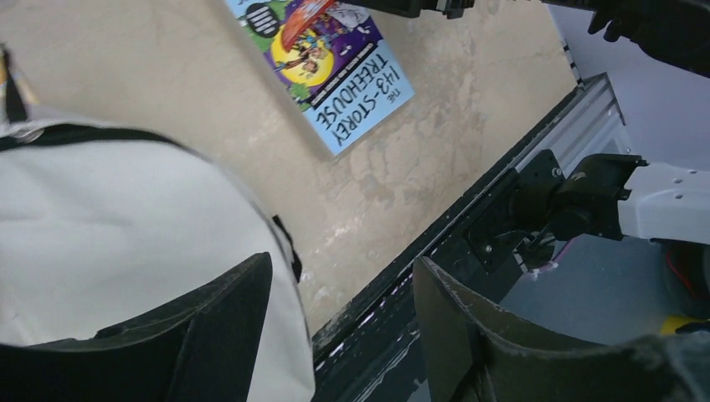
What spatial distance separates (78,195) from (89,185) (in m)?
0.011

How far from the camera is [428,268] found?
0.124 meters

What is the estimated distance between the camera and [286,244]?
13.80 inches

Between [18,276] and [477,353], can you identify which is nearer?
[477,353]

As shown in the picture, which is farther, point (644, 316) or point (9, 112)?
point (644, 316)

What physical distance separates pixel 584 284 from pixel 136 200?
61.6cm

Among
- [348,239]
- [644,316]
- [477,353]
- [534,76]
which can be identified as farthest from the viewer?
[644,316]

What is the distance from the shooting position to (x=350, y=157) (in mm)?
388

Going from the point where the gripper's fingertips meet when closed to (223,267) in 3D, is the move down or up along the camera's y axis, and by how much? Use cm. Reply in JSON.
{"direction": "down", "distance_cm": 3.2}

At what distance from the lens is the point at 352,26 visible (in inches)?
14.42

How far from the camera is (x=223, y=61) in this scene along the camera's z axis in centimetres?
32.9

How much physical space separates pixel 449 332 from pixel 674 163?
2.347ft

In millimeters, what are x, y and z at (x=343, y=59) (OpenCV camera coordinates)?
(-16, -143, 361)

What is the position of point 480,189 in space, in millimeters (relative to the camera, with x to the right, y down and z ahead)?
(157, -17, 471)

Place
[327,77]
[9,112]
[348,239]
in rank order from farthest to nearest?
[348,239] > [327,77] > [9,112]

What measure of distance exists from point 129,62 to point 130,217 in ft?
0.420

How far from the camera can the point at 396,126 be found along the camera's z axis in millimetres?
414

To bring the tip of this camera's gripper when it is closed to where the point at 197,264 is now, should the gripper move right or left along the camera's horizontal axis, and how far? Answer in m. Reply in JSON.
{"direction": "left", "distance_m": 0.130}

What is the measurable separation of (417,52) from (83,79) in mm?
331

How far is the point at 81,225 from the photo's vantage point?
0.277 metres

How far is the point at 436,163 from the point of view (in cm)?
44.1

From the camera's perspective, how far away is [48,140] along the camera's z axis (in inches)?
10.43

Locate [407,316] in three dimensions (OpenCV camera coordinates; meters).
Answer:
(0.055, 0.132, 0.416)

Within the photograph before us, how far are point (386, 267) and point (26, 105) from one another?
344 millimetres

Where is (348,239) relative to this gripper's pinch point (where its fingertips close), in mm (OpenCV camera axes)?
(-5, 15, 239)

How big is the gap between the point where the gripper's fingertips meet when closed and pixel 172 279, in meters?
0.213

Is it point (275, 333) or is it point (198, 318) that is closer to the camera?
point (198, 318)
